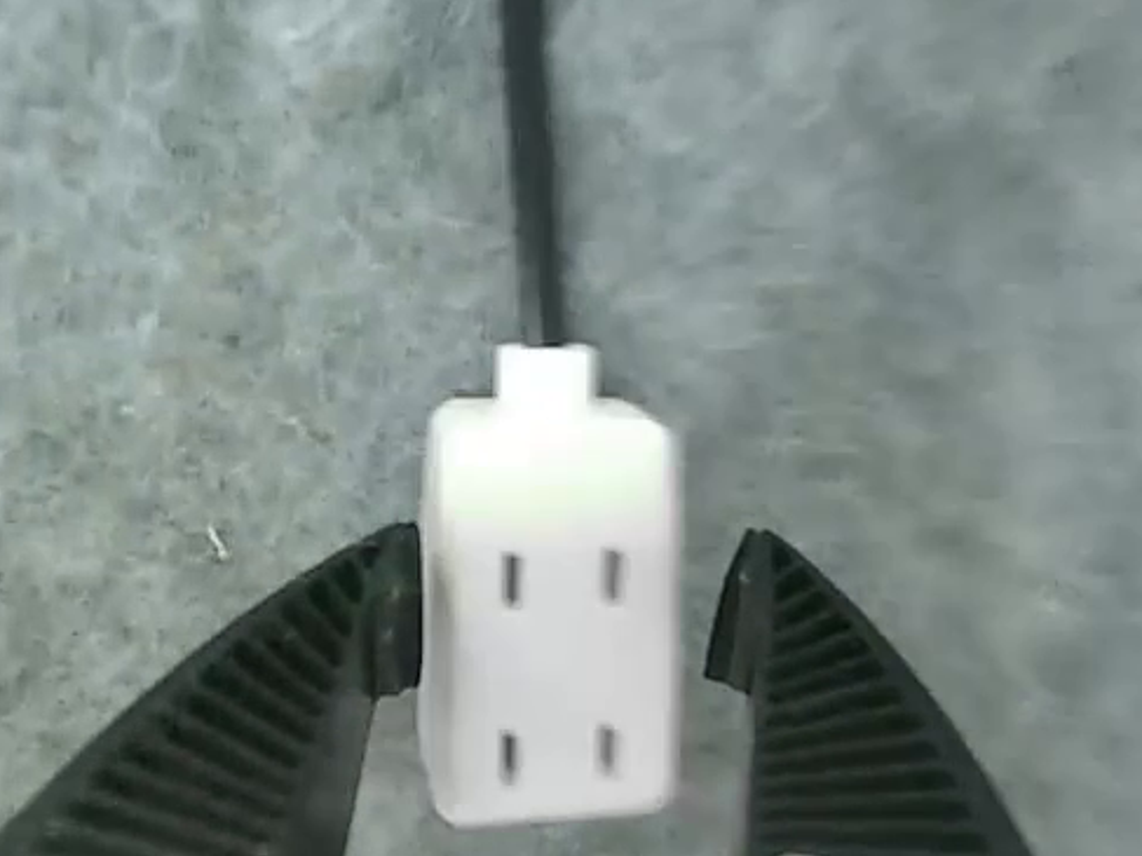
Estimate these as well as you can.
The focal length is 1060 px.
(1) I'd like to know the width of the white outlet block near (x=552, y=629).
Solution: About 3.0 centimetres.
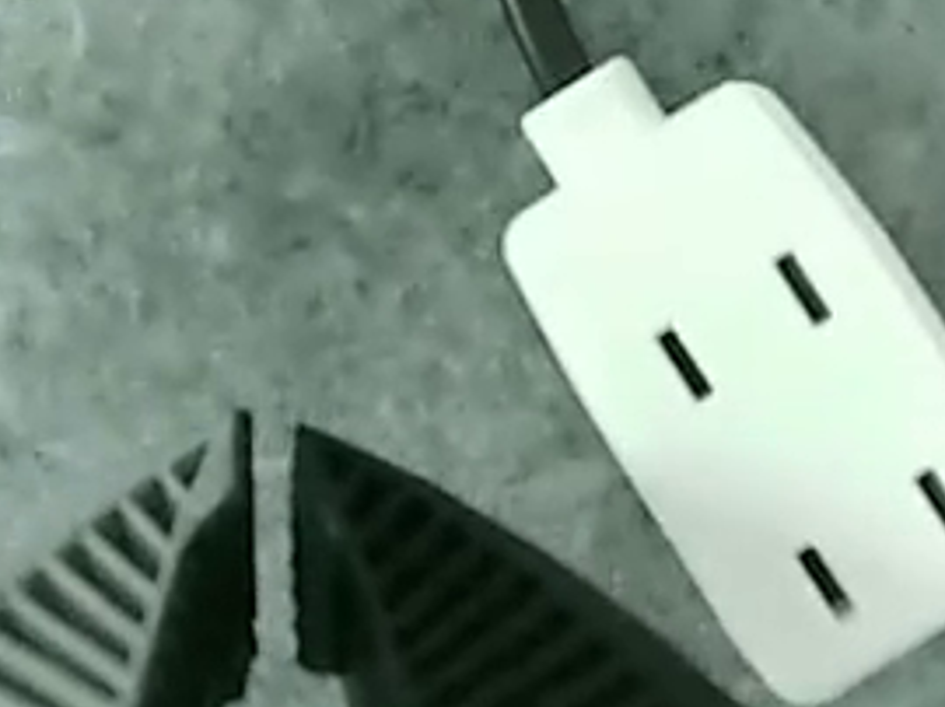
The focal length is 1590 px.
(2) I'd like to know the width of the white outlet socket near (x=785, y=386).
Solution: About 2.6 centimetres.
